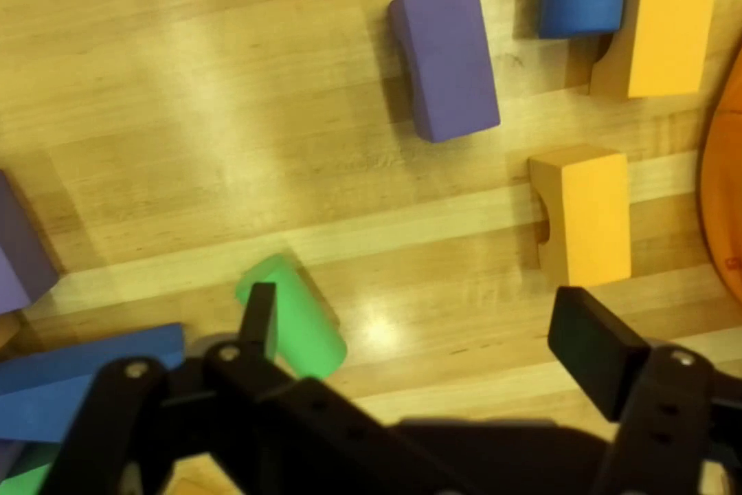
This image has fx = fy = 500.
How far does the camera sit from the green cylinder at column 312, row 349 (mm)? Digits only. 302
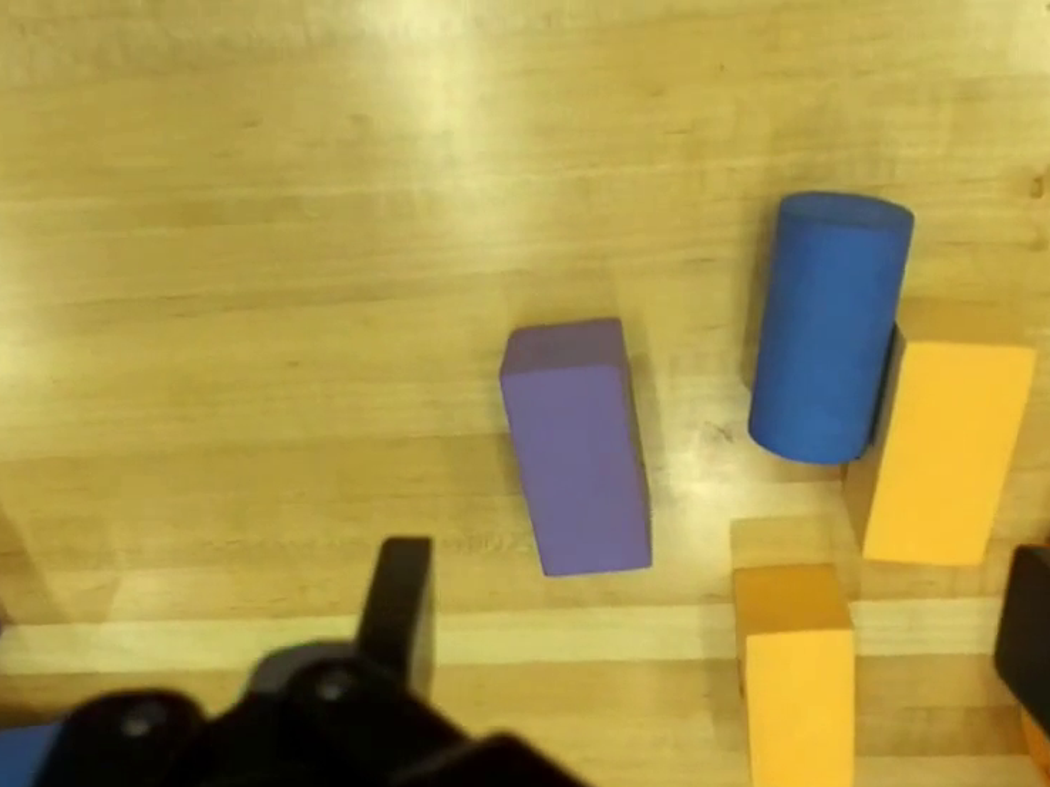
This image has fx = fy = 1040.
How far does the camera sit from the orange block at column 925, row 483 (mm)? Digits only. 321
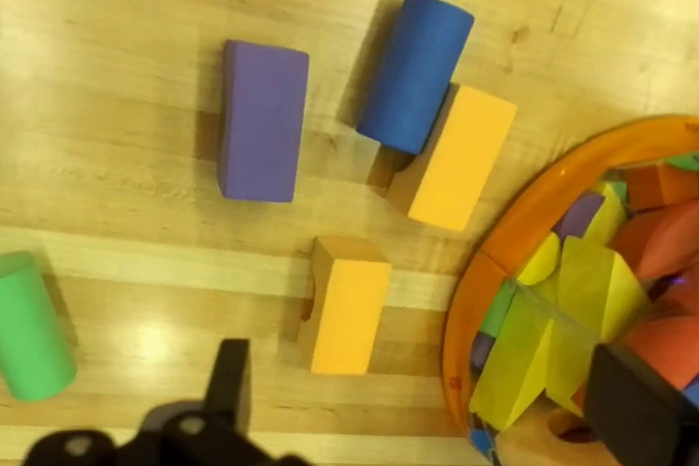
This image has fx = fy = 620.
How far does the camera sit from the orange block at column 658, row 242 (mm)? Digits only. 334
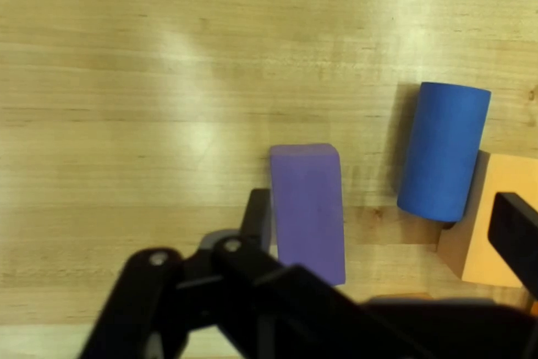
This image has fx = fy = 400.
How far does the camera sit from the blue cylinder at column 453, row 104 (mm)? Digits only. 215
